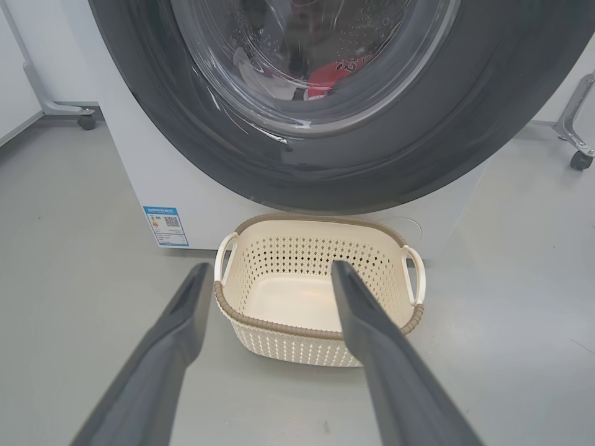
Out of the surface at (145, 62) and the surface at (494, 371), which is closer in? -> the surface at (145, 62)
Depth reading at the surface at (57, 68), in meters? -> roughly 0.96 m
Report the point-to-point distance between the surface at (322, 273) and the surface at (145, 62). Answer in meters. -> roughly 0.45 m
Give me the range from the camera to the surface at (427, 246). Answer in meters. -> roughly 0.61 m
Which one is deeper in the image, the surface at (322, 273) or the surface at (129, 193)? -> the surface at (129, 193)
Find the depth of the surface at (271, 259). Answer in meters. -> roughly 0.58 m
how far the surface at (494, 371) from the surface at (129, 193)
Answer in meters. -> roughly 0.89 m
